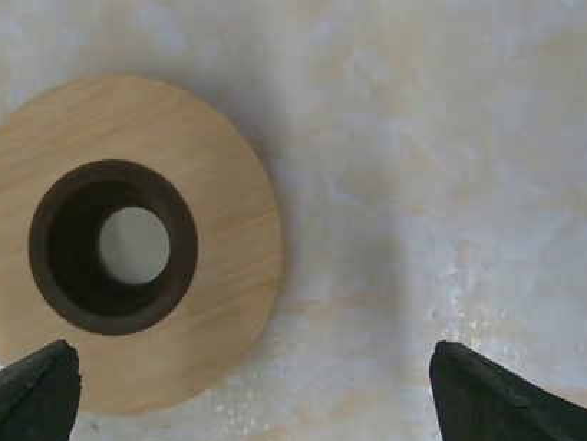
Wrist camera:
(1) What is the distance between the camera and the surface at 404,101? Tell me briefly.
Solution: Relative to the camera, the surface at 404,101 sits at a depth of 23.5 centimeters.
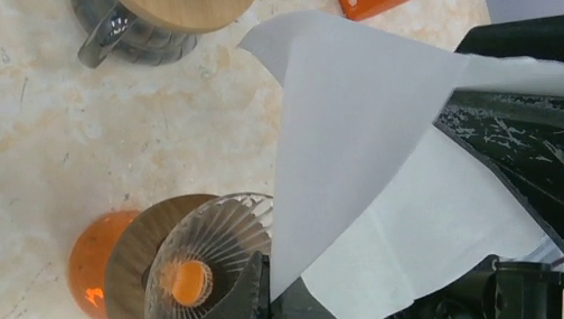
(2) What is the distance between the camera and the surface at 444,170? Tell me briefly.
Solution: Relative to the camera, the surface at 444,170 sits at a depth of 15.6 centimeters.
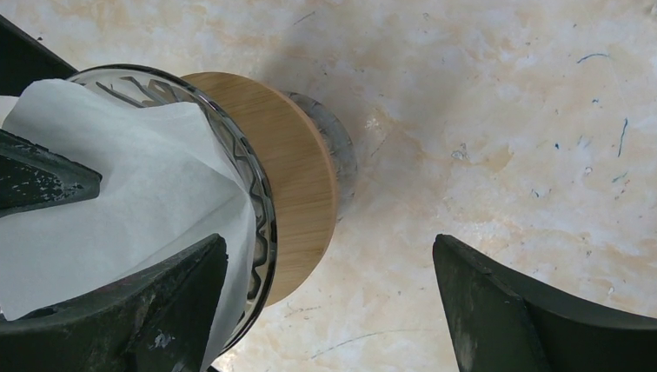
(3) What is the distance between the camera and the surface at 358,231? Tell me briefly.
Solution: Relative to the camera, the surface at 358,231 sits at a depth of 28.2 centimeters.
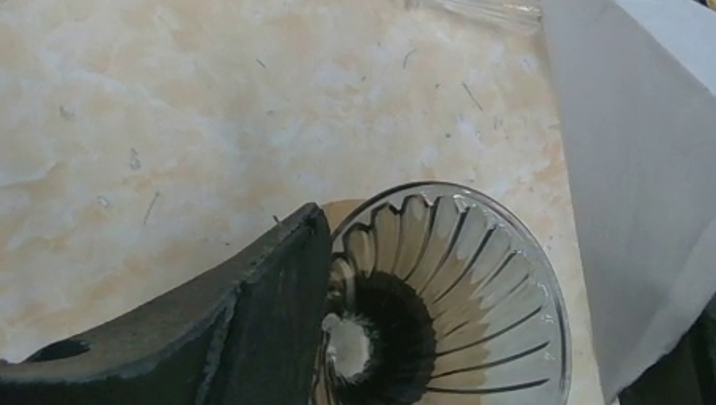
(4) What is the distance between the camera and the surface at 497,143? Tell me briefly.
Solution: Relative to the camera, the surface at 497,143 sits at a depth of 47.5 centimeters.
